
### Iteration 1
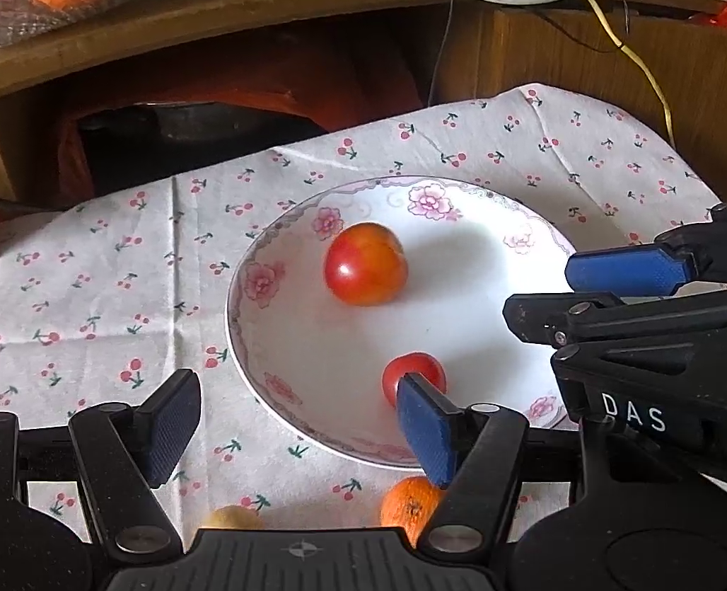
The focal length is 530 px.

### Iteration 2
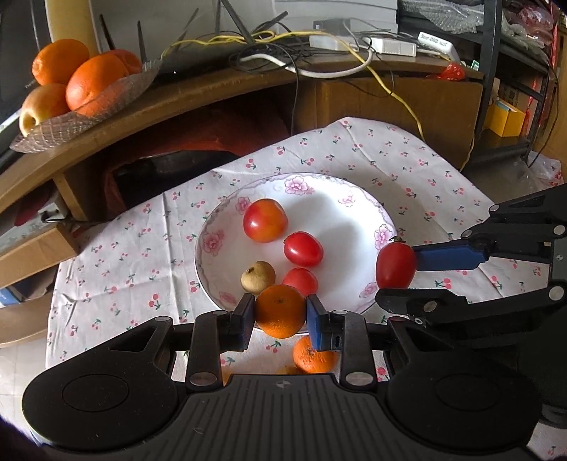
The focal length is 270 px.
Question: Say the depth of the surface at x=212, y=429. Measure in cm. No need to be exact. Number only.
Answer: 4

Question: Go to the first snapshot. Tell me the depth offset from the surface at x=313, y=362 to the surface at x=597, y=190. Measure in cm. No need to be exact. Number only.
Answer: 10

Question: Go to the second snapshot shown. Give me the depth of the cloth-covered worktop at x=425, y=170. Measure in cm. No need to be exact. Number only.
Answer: 32

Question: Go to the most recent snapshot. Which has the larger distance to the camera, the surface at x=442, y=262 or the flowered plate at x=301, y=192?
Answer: flowered plate at x=301, y=192

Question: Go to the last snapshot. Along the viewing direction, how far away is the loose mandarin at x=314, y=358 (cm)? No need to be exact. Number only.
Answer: 17

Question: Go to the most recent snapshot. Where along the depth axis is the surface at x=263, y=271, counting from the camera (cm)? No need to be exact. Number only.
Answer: 21

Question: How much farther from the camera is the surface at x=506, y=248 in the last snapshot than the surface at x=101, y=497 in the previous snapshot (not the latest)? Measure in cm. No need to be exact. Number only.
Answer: 4

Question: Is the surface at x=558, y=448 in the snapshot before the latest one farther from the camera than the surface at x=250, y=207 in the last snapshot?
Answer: No

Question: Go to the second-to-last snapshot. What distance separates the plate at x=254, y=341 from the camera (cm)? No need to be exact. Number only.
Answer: 24

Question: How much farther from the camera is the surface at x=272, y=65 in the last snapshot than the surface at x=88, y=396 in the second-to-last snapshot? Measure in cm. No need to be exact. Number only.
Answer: 5

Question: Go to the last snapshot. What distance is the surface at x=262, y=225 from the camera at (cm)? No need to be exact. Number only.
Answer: 24

